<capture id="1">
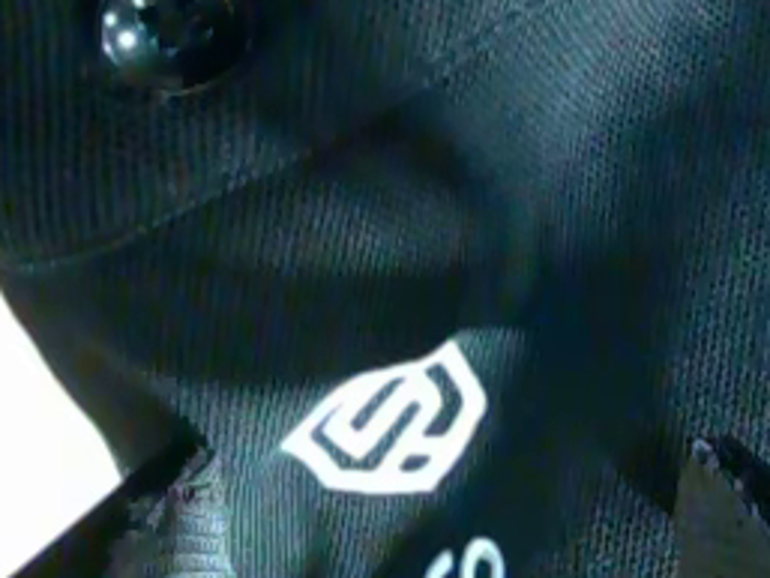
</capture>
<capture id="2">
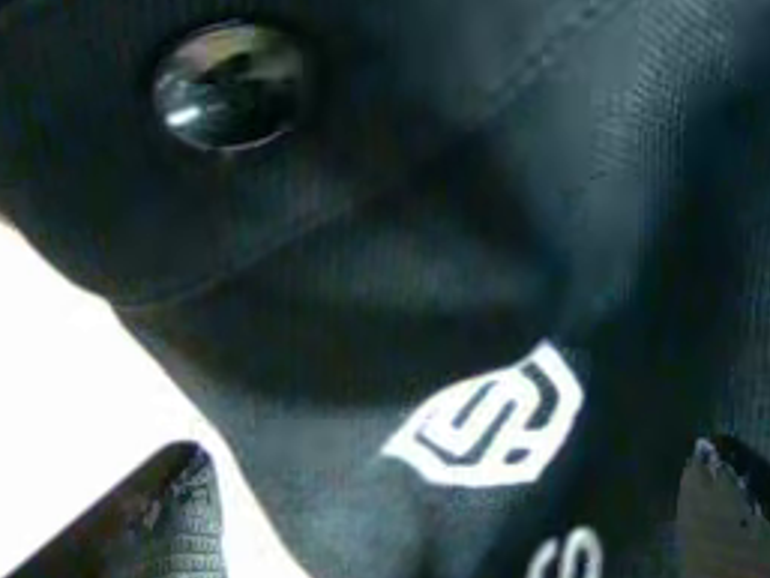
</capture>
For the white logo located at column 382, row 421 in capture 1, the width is 2 cm.
